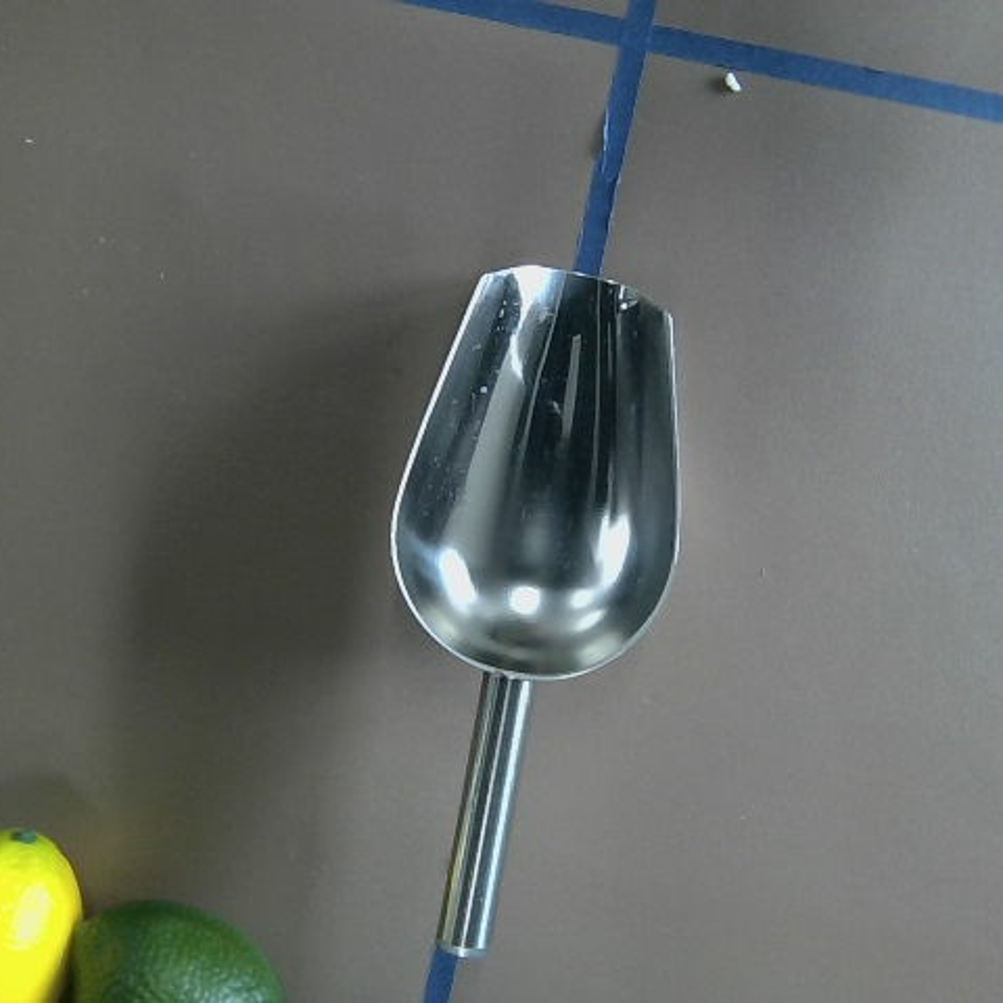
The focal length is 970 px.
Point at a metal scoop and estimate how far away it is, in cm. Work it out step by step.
Position in the image: (538, 500)
Edges: (395, 572), (625, 648)
Apparent span = √((625 − 395)² + (648 − 572)²) = 242 px
True span ≈ 8.2 cm
Depth = focal length × true span / apparent span = 970 × 8.2 / 242 = 32.9 cm
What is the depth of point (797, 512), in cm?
37.2
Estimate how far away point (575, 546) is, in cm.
33.7
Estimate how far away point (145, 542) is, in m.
0.374
